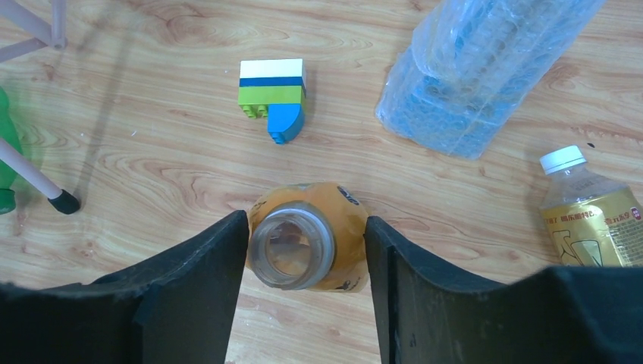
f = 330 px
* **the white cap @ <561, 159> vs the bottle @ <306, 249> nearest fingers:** the bottle
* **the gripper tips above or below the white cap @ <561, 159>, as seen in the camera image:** below
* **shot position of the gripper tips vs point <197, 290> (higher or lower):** higher
